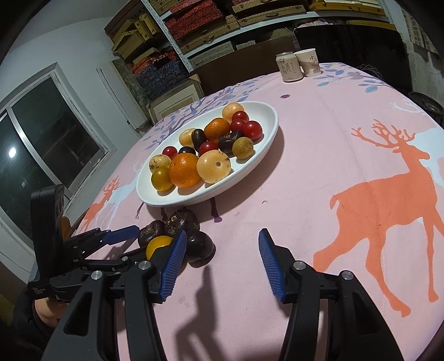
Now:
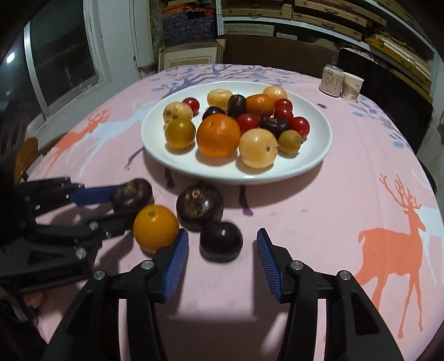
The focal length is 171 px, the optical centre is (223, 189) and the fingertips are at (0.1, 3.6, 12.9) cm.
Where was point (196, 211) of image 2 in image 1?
[174, 230]
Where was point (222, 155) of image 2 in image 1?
[191, 183]
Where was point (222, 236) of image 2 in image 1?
[192, 242]
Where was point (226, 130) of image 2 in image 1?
[186, 164]
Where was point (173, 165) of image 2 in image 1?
[162, 204]
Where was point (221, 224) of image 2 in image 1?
[190, 234]
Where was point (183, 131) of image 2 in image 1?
[161, 177]
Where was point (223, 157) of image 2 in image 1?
[194, 183]
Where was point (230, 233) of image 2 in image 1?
[198, 238]
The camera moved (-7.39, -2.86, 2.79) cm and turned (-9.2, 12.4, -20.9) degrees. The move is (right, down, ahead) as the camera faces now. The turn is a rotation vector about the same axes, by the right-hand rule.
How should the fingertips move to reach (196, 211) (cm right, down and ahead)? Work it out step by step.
Match in image 1: (174, 230)
Lens distortion: small
Corrected for the turn = (174, 230) rotated by (9.2, -12.4, 20.9) degrees = (125, 176)
Parallax in x = 125 - 196 = -71 px
Pixels from centre = 125 - 223 = -98 px
Depth = (focal length · move right - pixels from centre · move ahead) / parallax = (171 · (-7.39) - (-98) · 2.79) / (-71) = (-1263.69 - (-273.42)) / (-71) = -990.27 / (-71) = 13.9 cm
Right of the camera = (x - centre x) · depth / focal length = (196 - 223) · 13.9 / 171 = -2.2 cm
Down from the camera = (y - centre y) · depth / focal length = (211 - 189) · 13.9 / 171 = 1.8 cm
From the fingertips = (right, down, depth) - fingertips = (-2.2, 1.8, 13.9) - (0.1, 3.6, 12.9) = (-2.3, -1.8, 1.0) cm
Would the fingertips close on that exact spot? maybe
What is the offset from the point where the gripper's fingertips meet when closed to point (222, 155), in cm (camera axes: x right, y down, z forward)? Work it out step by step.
Match in image 1: (191, 183)
Lens distortion: small
Corrected for the turn = (191, 183) rotated by (9.2, -12.4, 20.9) degrees = (160, 135)
Parallax in x = 160 - 222 = -62 px
Pixels from centre = 160 - 223 = -63 px
Depth = (focal length · move right - pixels from centre · move ahead) / parallax = (171 · (-7.39) - (-63) · 2.79) / (-62) = (-1263.69 - (-175.77)) / (-62) = -1087.92 / (-62) = 17.5 cm
Right of the camera = (x - centre x) · depth / focal length = (222 - 223) · 17.5 / 171 = -0.1 cm
Down from the camera = (y - centre y) · depth / focal length = (155 - 189) · 17.5 / 171 = -3.5 cm
From the fingertips = (right, down, depth) - fingertips = (-0.1, -3.5, 17.5) - (0.1, 3.6, 12.9) = (-0.2, -7.1, 4.6) cm
Would the fingertips close on that exact spot? no
